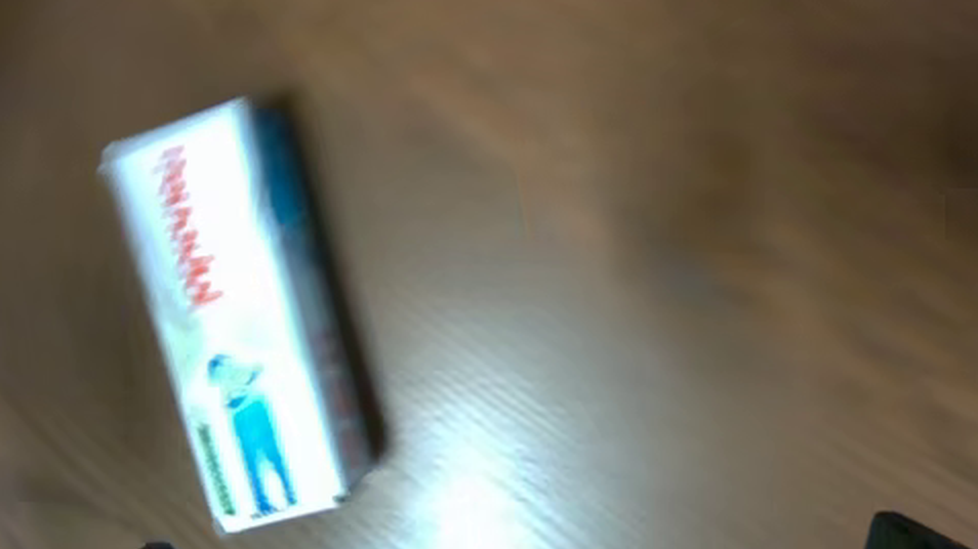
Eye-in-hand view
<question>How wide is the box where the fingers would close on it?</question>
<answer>52 mm.</answer>
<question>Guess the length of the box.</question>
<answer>120 mm.</answer>
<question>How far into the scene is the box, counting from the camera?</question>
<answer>192 mm.</answer>
